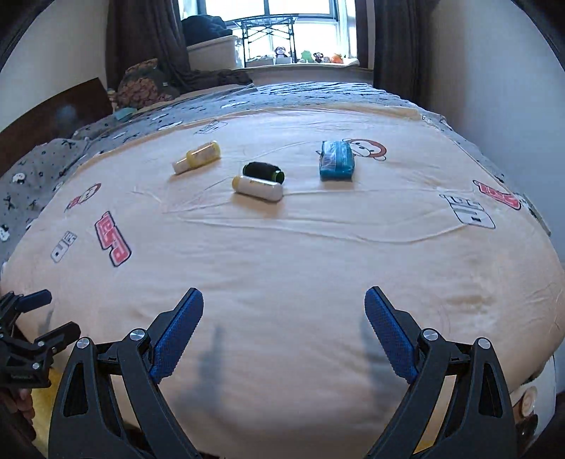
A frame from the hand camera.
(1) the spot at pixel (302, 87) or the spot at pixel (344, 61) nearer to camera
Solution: the spot at pixel (302, 87)
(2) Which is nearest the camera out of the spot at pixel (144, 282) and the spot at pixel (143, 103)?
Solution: the spot at pixel (144, 282)
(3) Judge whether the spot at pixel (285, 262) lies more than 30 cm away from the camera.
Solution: no
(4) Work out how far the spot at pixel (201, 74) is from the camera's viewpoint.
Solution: about 124.1 cm
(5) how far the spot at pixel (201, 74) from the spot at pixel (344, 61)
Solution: about 136.1 cm
